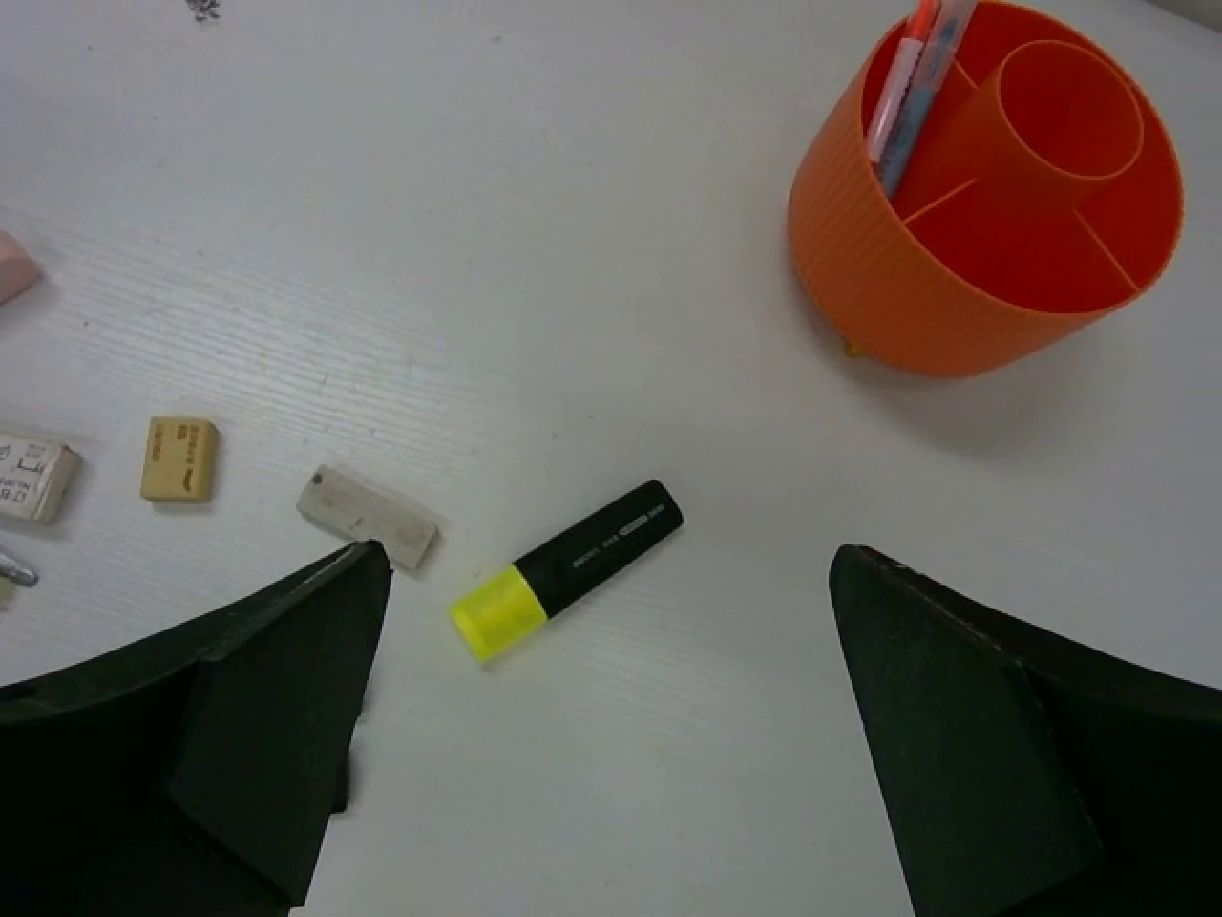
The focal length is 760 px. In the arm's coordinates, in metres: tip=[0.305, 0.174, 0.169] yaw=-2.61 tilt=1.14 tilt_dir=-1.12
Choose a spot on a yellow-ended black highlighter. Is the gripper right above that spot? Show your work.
Yellow-ended black highlighter: at (568, 568)
Going straight down, the gripper lands at: (539, 614)
Gap right in the picture ≈ 0.011 m
Gap up in the picture ≈ 0.019 m
Picture right, in the arm's axes = (cos(yaw), sin(yaw)) = (cos(-2.61), sin(-2.61)) = (-0.862, -0.507)
Picture up, in the arm's axes = (-sin(yaw), cos(yaw)) = (0.507, -0.862)
Move = gap right × picture right + gap up × picture up = 0.011 × (-0.862, -0.507) + 0.019 × (0.507, -0.862) = (0.000, -0.022) m
Goal = tip + move = (0.305, 0.174) + (0.000, -0.022) = (0.305, 0.152) m
Distance to move = √(0.000² + (-0.022)²) = 0.022 m
Lined up (within 0.02 m)? 0.022 ≥ 0.02, so no
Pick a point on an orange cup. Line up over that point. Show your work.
Orange cup: at (955, 249)
Going straight down, the gripper lands at: (539, 614)
Gap right in the picture ≈ 0.172 m
Gap up in the picture ≈ 0.153 m
Picture right, in the arm's axes = (cos(yaw), sin(yaw)) = (cos(-2.61), sin(-2.61)) = (-0.862, -0.507)
Picture up, in the arm's axes = (-sin(yaw), cos(yaw)) = (0.507, -0.862)
Move = gap right × picture right + gap up × picture up = 0.172 × (-0.862, -0.507) + 0.153 × (0.507, -0.862) = (-0.071, -0.219) m
Goal = tip + move = (0.305, 0.174) + (-0.071, -0.219) = (0.234, -0.045) m
Distance to move = √((-0.071)² + (-0.219)²) = 0.230 m
Lined up already (within 0.02 m)? 0.230 ≥ 0.02, so no
